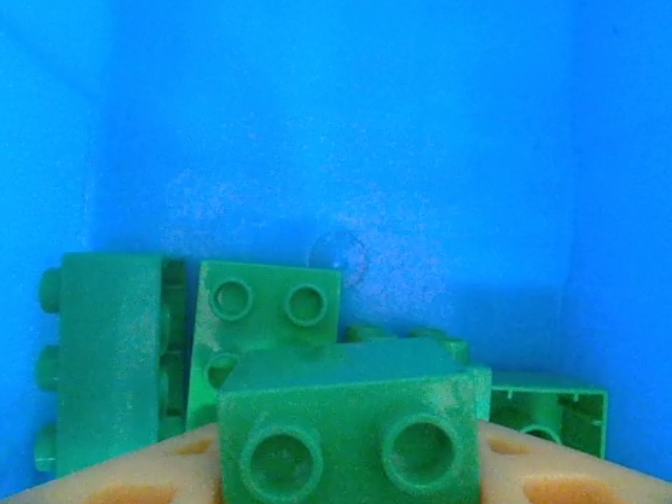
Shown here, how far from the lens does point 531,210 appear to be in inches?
5.98

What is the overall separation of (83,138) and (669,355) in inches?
5.38

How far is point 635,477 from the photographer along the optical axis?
69 millimetres

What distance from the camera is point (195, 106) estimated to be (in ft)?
0.471

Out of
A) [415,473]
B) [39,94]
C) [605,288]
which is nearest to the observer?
[415,473]

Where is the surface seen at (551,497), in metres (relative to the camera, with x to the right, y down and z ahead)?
(0.027, 0.031, 0.070)

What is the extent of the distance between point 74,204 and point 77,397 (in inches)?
1.79

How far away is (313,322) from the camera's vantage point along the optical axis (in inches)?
4.78

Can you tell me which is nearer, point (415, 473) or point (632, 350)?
point (415, 473)

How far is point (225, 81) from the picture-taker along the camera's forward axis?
0.145m

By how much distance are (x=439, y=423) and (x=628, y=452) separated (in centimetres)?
7.9

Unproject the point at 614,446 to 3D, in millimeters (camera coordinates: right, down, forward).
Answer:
(63, 44, 126)

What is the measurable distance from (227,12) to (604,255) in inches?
4.51

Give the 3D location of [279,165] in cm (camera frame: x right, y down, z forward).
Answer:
(-1.5, -2.3, 14.6)

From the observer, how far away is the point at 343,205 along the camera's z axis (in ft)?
0.483

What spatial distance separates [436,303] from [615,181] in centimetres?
5.4

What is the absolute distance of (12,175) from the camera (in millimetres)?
99

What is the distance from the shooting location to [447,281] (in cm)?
14.9

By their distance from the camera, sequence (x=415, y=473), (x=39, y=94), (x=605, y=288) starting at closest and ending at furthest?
(x=415, y=473)
(x=39, y=94)
(x=605, y=288)

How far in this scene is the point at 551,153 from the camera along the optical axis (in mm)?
153

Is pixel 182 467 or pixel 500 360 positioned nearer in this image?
pixel 182 467

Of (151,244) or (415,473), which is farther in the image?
(151,244)
